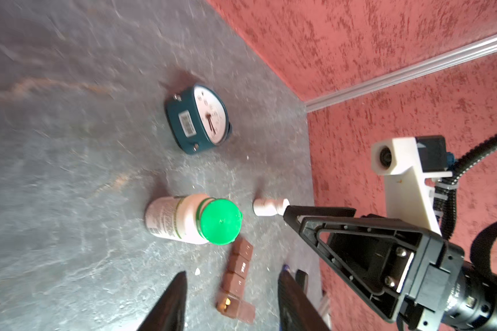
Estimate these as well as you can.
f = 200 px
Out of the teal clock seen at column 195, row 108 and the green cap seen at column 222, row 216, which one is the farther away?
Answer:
The teal clock is further.
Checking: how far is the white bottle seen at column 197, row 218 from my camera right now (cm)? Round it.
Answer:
About 19 cm.
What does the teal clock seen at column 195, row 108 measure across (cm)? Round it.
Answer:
9 cm or so.
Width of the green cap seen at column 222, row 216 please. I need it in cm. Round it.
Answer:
roughly 4 cm
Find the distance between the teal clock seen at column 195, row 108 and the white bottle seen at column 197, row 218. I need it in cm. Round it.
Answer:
14 cm or so.
